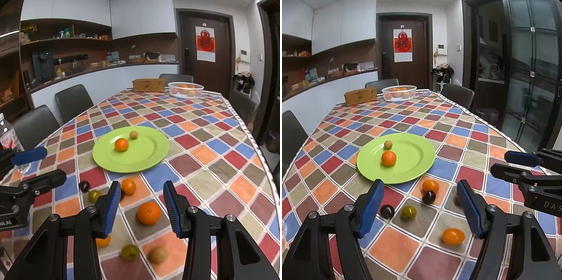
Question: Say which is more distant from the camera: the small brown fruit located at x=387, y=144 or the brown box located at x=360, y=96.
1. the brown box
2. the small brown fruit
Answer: 1

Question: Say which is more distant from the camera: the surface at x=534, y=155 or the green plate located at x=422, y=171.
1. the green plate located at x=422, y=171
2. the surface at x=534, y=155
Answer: 1

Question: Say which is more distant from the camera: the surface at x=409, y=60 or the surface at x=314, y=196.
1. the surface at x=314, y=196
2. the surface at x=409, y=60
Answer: 2

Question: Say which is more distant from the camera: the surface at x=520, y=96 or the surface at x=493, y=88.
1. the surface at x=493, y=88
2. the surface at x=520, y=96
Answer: 1

